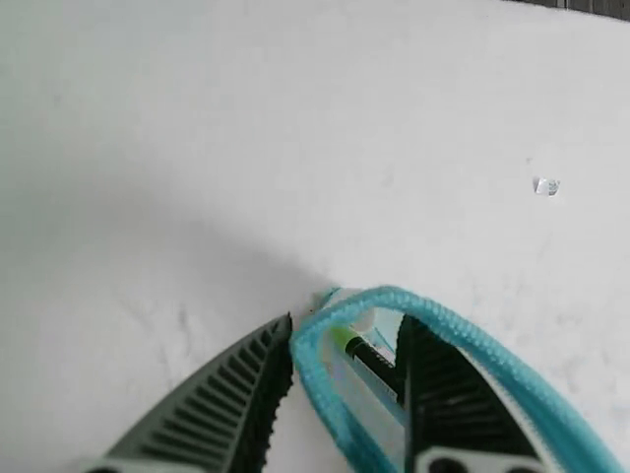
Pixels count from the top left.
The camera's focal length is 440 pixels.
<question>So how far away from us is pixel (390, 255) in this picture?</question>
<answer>31 cm</answer>
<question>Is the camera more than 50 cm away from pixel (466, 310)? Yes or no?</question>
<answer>No</answer>
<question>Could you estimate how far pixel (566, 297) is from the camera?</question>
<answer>31 cm</answer>
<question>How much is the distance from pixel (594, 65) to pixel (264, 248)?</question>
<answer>29 cm</answer>
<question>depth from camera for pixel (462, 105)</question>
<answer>33 cm</answer>
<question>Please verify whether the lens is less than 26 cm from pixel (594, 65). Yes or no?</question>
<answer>No</answer>
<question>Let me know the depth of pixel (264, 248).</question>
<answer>30 cm</answer>
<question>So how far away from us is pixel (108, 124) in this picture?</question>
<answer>32 cm</answer>
